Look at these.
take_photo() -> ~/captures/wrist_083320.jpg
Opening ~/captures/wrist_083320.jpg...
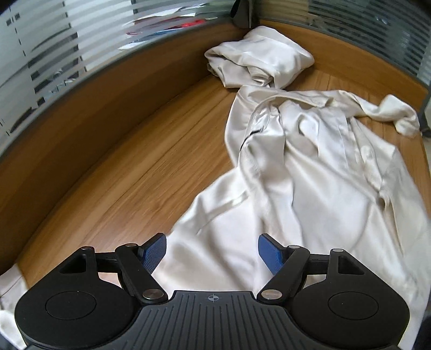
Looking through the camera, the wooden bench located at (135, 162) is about 28cm away.
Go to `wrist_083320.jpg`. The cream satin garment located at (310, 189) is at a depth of 23cm.
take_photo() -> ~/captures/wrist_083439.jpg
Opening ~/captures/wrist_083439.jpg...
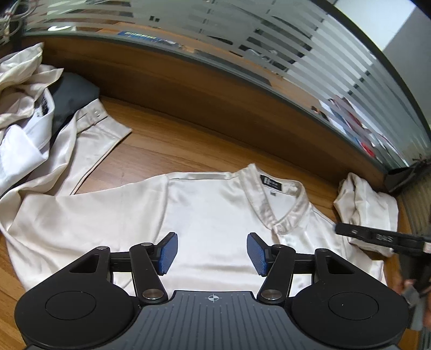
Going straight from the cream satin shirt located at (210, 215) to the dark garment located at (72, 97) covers 30cm.
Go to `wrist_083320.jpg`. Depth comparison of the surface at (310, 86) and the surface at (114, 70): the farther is the surface at (310, 86).
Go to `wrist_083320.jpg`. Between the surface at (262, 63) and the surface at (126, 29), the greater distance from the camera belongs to the surface at (262, 63).
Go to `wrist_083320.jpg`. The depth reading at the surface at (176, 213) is 23cm.
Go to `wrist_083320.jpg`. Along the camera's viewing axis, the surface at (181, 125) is 32cm out.
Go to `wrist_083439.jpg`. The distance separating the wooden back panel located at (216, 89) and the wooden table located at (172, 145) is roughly 12cm.
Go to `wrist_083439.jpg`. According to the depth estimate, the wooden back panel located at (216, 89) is 32cm from the camera.
